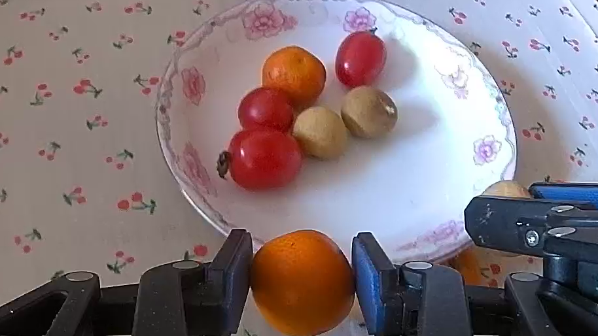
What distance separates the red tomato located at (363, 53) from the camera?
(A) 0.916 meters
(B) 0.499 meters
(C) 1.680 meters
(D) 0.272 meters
D
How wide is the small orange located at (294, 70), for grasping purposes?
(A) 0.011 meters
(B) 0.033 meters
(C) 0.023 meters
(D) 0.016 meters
B
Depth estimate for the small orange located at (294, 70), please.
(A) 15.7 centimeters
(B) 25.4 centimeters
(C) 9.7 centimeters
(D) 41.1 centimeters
B
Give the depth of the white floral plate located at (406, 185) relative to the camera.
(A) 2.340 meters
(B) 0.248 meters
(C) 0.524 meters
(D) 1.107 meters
B
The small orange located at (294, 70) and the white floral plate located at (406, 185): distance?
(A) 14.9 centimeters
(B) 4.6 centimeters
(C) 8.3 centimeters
C
